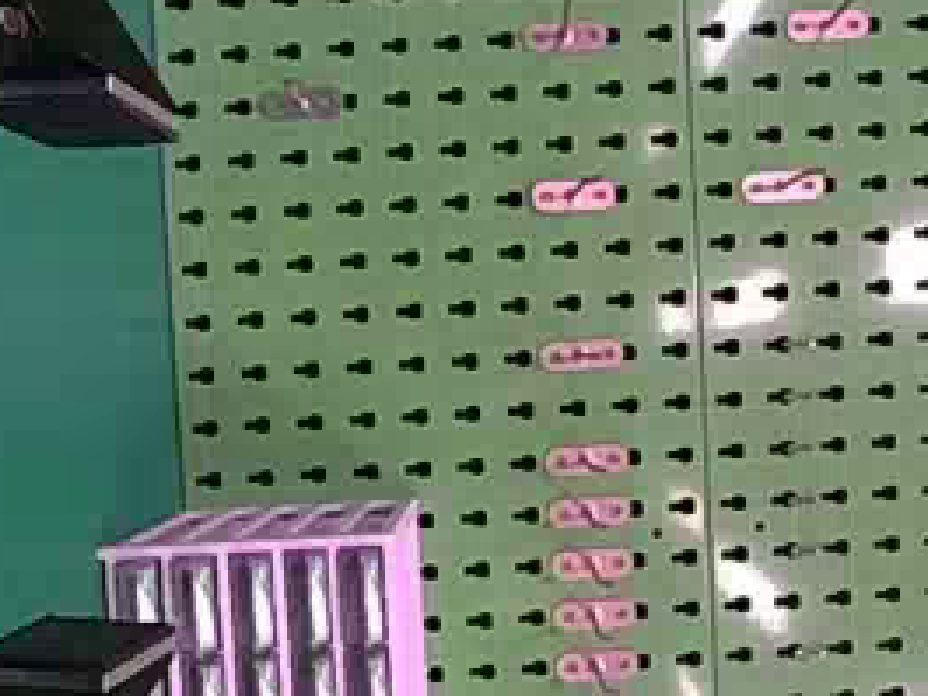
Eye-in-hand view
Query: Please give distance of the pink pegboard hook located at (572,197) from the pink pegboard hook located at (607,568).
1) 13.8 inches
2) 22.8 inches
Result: 1
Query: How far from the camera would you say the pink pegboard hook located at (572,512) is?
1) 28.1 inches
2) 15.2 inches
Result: 1
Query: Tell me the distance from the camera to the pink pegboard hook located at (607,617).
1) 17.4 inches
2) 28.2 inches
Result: 2
